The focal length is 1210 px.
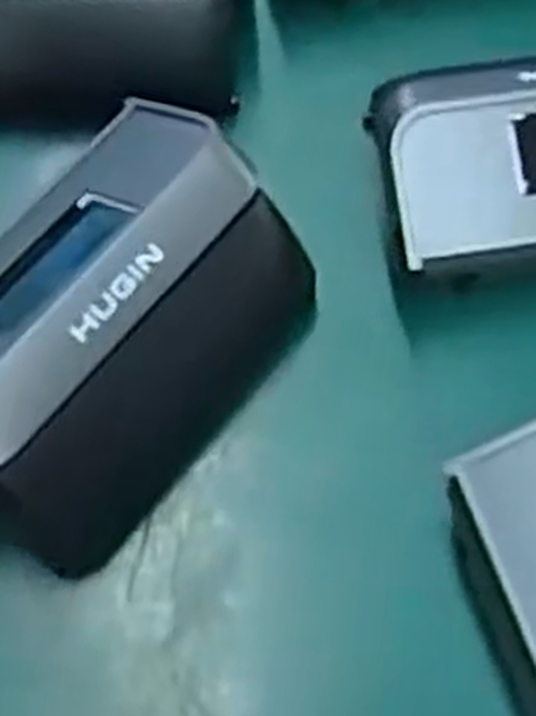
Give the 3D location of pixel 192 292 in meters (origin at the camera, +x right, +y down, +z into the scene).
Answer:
(-0.013, -0.011, 0.203)

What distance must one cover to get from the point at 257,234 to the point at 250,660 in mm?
70

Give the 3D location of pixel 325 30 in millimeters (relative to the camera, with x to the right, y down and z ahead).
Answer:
(12, -69, 250)

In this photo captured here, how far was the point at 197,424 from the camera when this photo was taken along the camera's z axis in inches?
8.45

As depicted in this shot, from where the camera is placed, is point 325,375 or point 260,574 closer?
point 260,574

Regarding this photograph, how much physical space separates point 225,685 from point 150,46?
4.78 inches

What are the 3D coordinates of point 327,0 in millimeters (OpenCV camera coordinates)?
(13, -75, 249)

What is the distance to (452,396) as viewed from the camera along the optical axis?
22.3 centimetres

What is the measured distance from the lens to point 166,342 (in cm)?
20.2

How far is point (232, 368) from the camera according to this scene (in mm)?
218

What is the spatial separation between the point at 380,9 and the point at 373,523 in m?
0.112

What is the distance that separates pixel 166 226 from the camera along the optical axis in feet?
0.654

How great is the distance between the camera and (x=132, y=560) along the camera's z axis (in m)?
0.206

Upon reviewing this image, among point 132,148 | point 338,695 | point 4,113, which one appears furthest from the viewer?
point 4,113

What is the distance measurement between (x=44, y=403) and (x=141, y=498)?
0.095ft

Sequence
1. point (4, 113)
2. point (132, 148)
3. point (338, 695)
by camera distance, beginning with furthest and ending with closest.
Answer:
point (4, 113) → point (132, 148) → point (338, 695)

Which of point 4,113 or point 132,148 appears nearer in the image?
point 132,148

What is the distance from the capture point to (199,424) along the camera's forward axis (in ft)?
0.706

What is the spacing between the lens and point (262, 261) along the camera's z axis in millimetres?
214

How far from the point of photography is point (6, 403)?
0.619ft

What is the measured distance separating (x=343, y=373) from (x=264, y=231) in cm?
3.2
